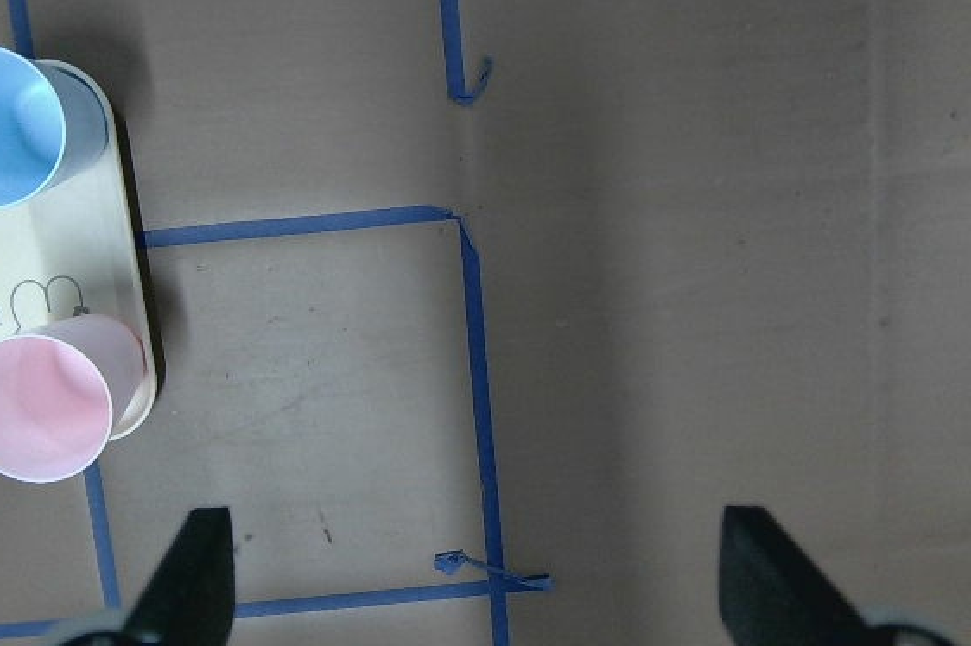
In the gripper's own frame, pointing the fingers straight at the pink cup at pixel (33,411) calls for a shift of 22.5 centimeters to the left and 6.9 centimeters down.
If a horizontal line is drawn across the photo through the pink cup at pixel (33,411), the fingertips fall below it.
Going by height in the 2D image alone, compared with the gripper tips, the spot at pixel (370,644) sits lower.
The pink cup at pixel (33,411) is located 35.4 centimeters from the end effector's fingertips.
